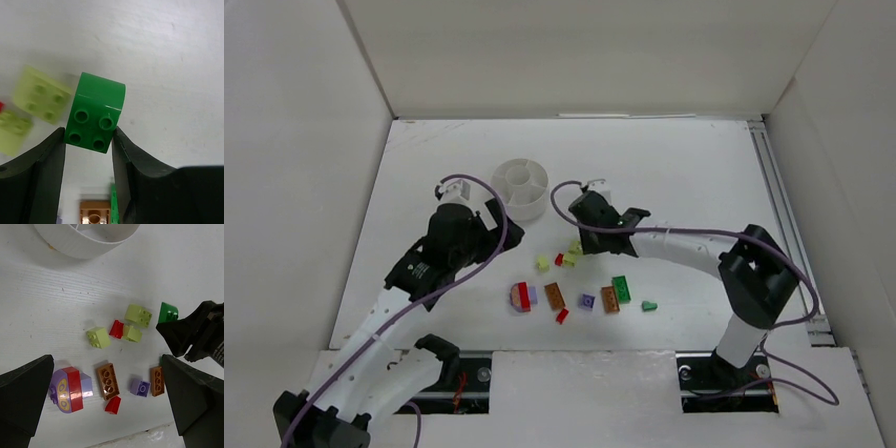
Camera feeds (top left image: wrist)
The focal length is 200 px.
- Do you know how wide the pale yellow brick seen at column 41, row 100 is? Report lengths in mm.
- Around 35 millimetres
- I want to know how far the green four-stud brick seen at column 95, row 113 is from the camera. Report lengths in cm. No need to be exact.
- Around 12 centimetres
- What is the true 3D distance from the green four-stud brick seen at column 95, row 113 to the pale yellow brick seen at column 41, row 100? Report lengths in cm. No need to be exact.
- Around 6 centimetres
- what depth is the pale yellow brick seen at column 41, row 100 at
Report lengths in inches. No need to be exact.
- Around 6 inches
